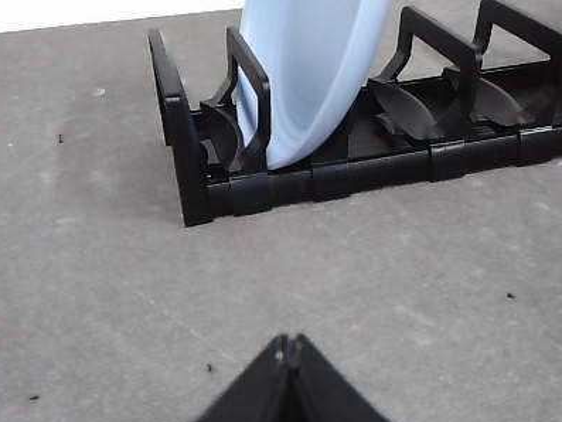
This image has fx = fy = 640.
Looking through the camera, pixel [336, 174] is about 38.2 cm away.
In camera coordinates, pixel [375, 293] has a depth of 31.4 cm.
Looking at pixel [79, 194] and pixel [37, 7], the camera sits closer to pixel [79, 194].
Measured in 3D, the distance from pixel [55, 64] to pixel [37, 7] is 12.8 cm.
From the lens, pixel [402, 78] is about 54.4 cm away.
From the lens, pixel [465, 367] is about 27.3 cm away.
